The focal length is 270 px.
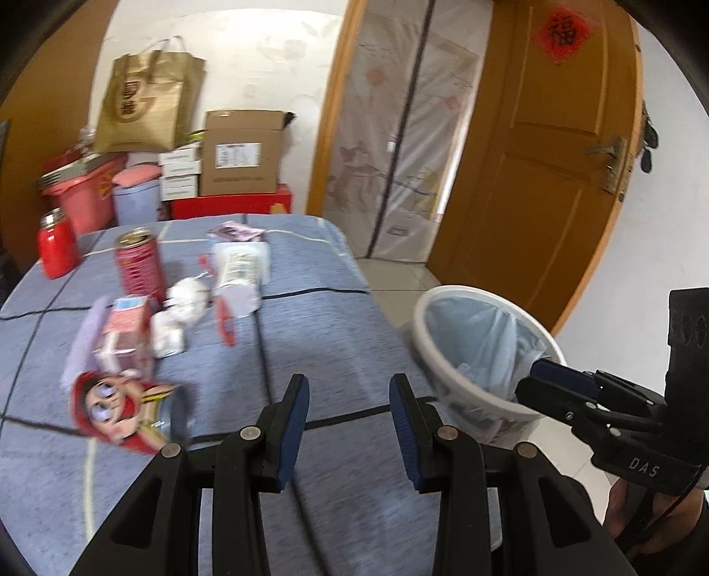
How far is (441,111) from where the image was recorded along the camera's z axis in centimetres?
108.4

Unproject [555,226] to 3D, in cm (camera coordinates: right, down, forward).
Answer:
(64.7, -26.4, 65.4)

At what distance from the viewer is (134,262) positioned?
0.634 feet

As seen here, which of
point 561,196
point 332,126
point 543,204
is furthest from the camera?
point 332,126

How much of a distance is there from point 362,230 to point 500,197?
2.455 ft

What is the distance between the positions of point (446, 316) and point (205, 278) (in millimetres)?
350

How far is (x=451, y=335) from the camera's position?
1.381 ft

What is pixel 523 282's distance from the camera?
81.5 cm

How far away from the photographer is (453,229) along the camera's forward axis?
54.46 inches

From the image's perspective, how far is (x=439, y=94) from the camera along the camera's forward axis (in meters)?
1.018

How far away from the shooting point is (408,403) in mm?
95

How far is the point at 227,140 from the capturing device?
1.997 ft

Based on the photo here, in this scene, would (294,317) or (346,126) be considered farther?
(346,126)

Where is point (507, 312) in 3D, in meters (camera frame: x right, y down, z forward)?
(0.259, 0.004, 0.399)

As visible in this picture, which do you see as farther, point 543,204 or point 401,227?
point 401,227

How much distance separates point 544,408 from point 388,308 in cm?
114.6

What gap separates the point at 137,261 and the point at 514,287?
1.046 metres
